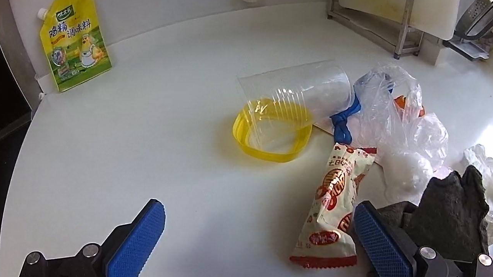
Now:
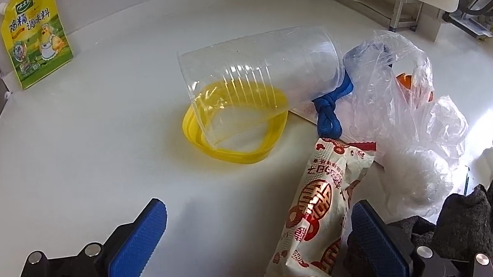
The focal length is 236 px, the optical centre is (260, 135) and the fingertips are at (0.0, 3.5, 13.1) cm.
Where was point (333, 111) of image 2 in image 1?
[345, 125]
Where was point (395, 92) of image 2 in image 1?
[392, 111]
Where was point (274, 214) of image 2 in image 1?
[302, 198]
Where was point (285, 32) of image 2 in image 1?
[312, 66]
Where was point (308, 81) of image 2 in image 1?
[327, 102]
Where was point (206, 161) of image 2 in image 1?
[248, 161]
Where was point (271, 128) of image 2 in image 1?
[299, 137]
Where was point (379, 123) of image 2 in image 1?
[379, 133]
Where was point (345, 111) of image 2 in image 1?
[354, 125]
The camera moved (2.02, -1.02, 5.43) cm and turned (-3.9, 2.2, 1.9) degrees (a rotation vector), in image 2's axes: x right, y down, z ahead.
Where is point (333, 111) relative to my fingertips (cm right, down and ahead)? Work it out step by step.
Same point in image 1: (345, 125)
Lens distortion: small
Without the rotation = (345, 125) rotated by (3.9, -2.2, -1.9) degrees = (335, 106)
Parallax in y = 106 - 111 = -5 px, too small to triangulate
Depth by eye ~ 16.3 cm
Right of the camera ~ 5.2 cm
Down from the camera ~ -1.7 cm
Offset = (right, down, depth) - fingertips = (5.2, -1.7, 16.3) - (0.0, 3.5, 13.1) = (5.2, -5.2, 3.2) cm
If I closed now, would that point be between the fingertips? no
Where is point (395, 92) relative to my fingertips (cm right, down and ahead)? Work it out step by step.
Same point in image 1: (392, 111)
Lens distortion: too large to triangulate
Depth by eye ~ 14.0 cm
Right of the camera ~ 9.2 cm
Down from the camera ~ -2.9 cm
Offset = (right, down, depth) - fingertips = (9.2, -2.9, 14.0) - (0.0, 3.5, 13.1) = (9.2, -6.4, 0.9) cm
If I closed now, would that point be between the fingertips? no
